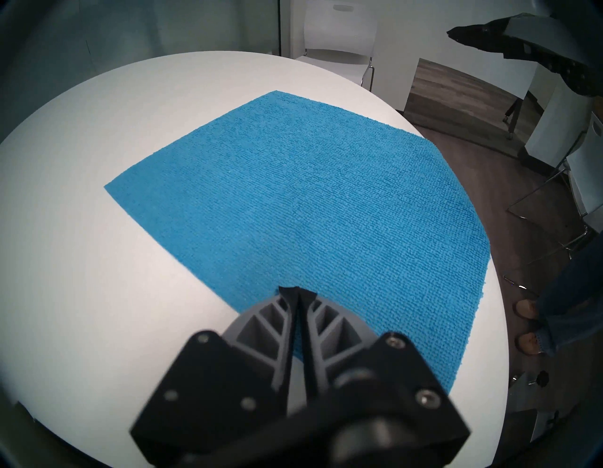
<question>If you stretched a string from the spot at pixel [285, 167] straight to the spot at pixel [75, 260], how long would it be?
Options: 8.2 centimeters | 3.9 centimeters | 17.2 centimeters | 35.9 centimeters</question>
<answer>17.2 centimeters</answer>
<question>Please report the distance between the lens and the spot at pixel [75, 260].
Options: 30.8 centimeters | 13.3 centimeters | 20.3 centimeters | 46.9 centimeters</question>
<answer>13.3 centimeters</answer>
<question>How far is the spot at pixel [129, 207] from where the picture was taken?
Options: 16.2 centimeters | 7.6 centimeters | 34.6 centimeters</question>
<answer>16.2 centimeters</answer>
<question>The spot at pixel [244, 336] is how far from the spot at pixel [433, 156]?
Options: 22.1 centimeters | 11.4 centimeters | 5.9 centimeters</question>
<answer>22.1 centimeters</answer>
<question>Pick the nearer of the spot at pixel [244, 336] and the spot at pixel [433, 156].
Options: the spot at pixel [433, 156] | the spot at pixel [244, 336]</question>
<answer>the spot at pixel [244, 336]</answer>
